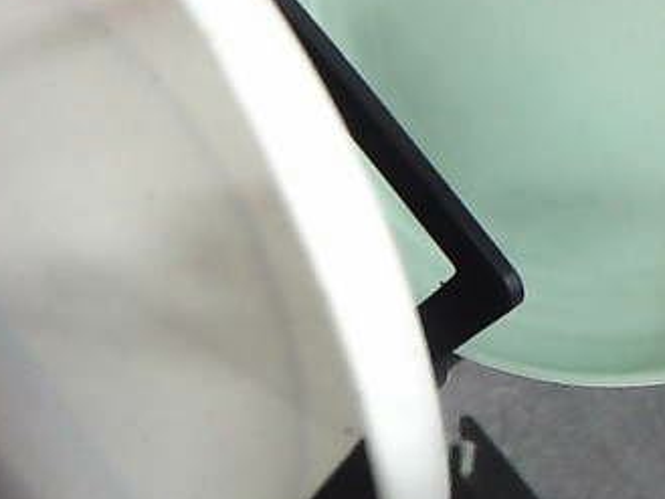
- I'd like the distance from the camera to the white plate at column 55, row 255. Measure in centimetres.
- Around 17.3 cm.
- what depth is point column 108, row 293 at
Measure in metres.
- Looks like 0.168 m.
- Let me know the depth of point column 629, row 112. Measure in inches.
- Looks like 9.2 in.
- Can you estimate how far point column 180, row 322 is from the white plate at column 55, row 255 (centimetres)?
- Straight line: 3.0 cm.
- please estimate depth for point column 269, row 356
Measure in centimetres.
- 15.1 cm or so.
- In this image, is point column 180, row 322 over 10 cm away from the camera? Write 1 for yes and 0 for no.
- 1
